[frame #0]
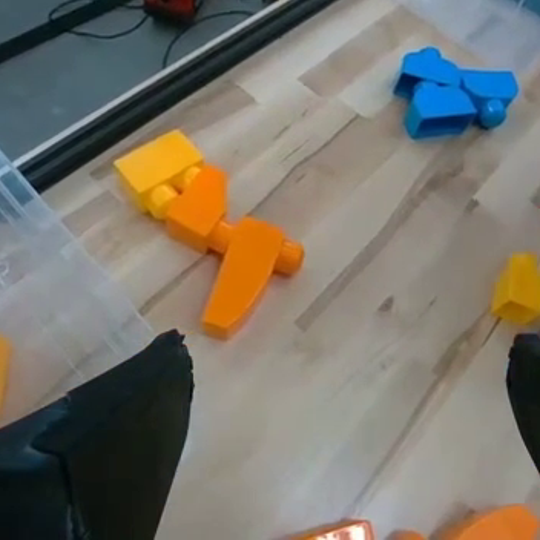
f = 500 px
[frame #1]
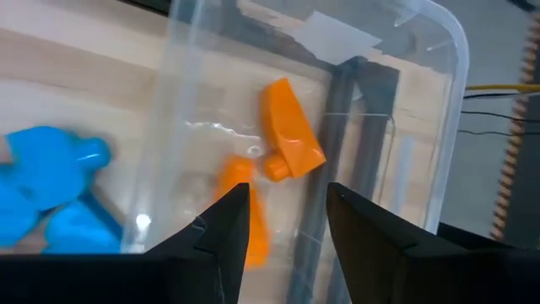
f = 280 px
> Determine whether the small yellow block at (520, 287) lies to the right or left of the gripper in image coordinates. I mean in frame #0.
right
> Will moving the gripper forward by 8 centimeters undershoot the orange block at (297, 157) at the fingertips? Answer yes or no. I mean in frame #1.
yes
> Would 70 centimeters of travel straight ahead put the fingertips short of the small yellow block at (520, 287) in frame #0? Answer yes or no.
no
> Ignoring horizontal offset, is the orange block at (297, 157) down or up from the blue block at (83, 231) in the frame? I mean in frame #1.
up
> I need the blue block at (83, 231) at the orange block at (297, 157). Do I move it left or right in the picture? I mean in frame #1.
right
